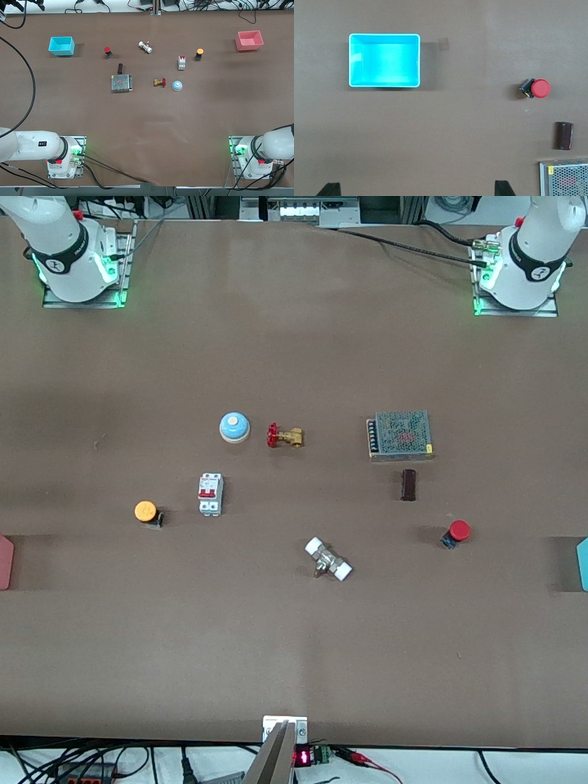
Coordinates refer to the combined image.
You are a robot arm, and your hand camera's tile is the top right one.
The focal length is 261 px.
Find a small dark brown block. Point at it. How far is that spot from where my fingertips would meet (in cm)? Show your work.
Where the fingertips would meet: pixel (419, 187), depth ≈ 16.4 cm
Small dark brown block: pixel (564, 135), depth ≈ 58.5 cm
Forward = object depth - fingertip depth = 58.5 - 16.4 = 42.1 cm
Right of the fingertips ≈ 30.2 cm
Down from the fingertips ≈ 4.1 cm
Total distance = sqrt(forward^2 + right^2 + down^2) = sqrt(42.1^2 + 30.2^2 + 4.1^2) = 52.0 cm
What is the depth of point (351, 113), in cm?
59.6
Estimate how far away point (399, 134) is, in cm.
59.8
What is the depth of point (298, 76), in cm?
59.2
